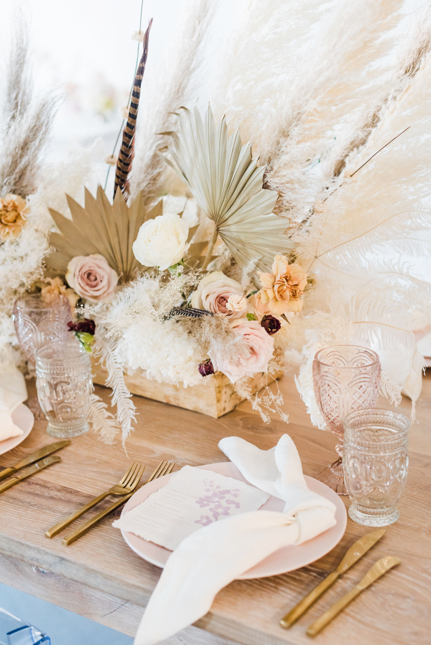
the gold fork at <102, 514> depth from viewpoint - 90cm
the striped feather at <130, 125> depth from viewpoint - 124cm
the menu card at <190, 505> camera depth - 90cm
